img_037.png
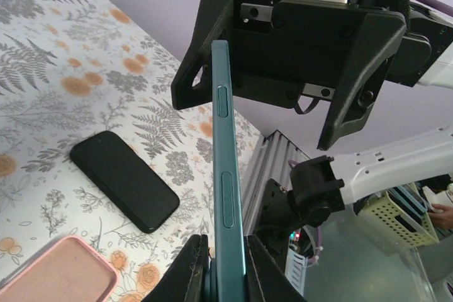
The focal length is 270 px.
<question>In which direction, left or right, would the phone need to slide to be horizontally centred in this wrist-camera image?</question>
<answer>right</answer>
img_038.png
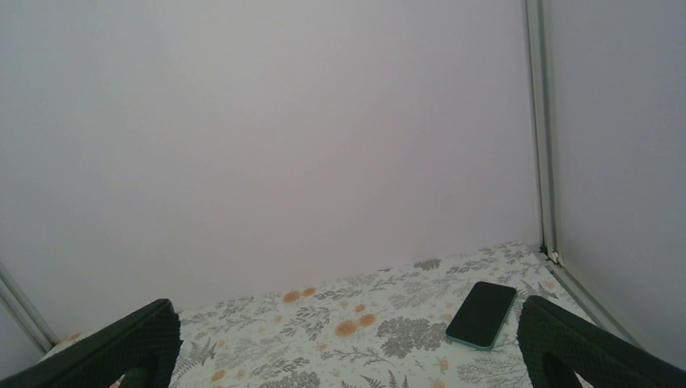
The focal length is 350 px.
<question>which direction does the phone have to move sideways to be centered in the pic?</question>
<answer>left</answer>
